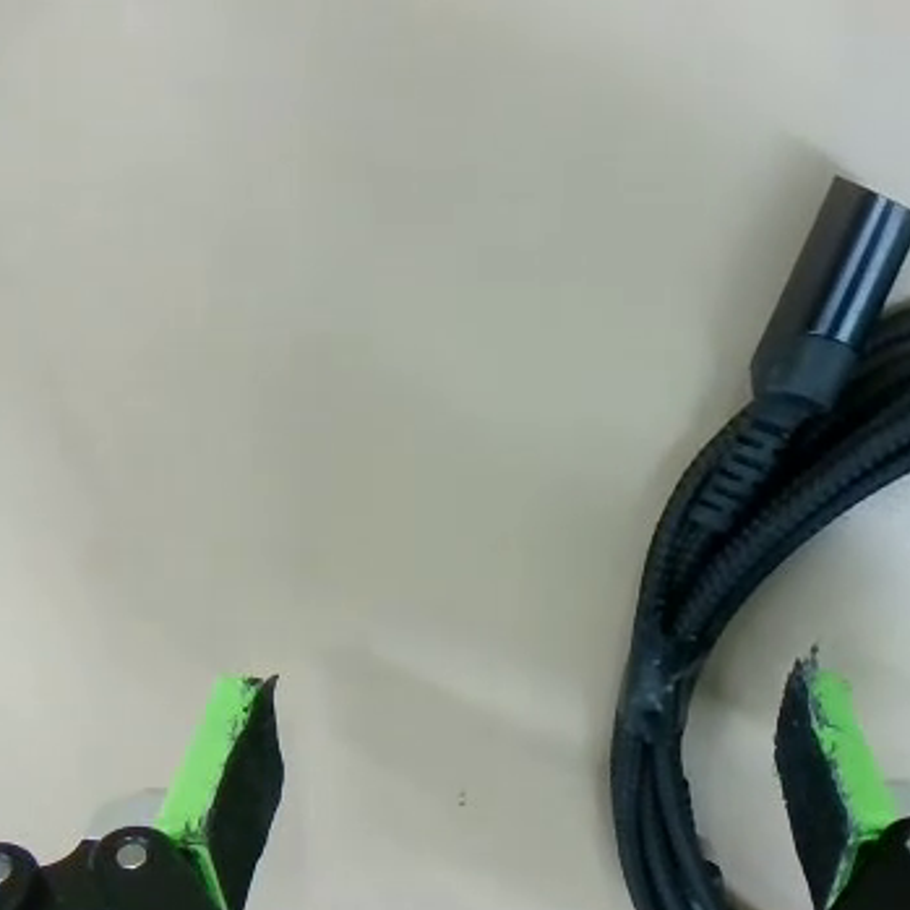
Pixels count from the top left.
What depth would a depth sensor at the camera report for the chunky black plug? 12.0 cm or so.
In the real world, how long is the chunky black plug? Somewhere around 3.0 cm.
